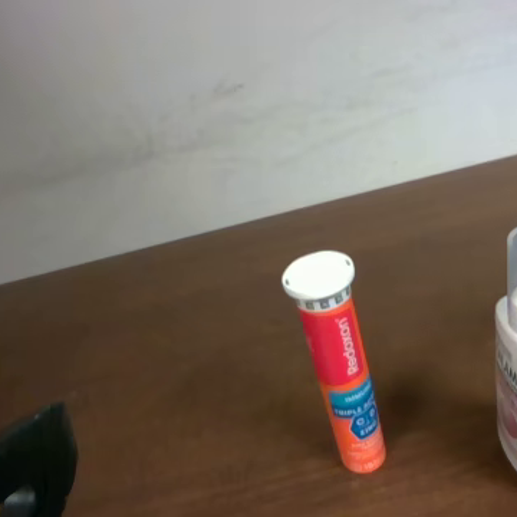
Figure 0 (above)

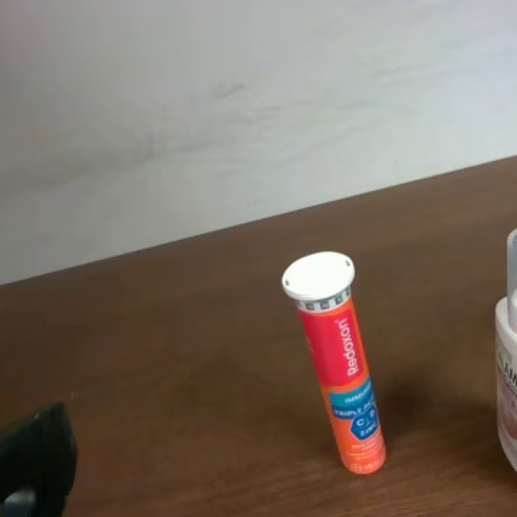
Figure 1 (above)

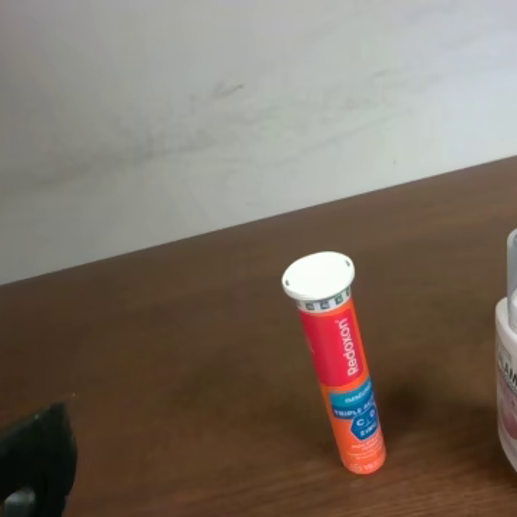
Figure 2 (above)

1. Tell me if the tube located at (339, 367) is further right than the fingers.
Yep
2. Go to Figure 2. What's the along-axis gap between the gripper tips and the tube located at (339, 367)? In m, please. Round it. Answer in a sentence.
Depth-wise, along the approach, the tube located at (339, 367) lies in front of the fingers by 0.11 m.
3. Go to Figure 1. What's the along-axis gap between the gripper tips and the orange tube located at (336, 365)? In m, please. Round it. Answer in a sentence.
The gripper's remaining advance to be level with the orange tube located at (336, 365) is 0.11 m.
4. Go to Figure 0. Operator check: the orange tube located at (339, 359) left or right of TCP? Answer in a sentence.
To center on the orange tube located at (339, 359), the arm must translate right.
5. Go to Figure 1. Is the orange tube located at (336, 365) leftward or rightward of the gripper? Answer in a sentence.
Measured against the claw, the orange tube located at (336, 365) lies right.
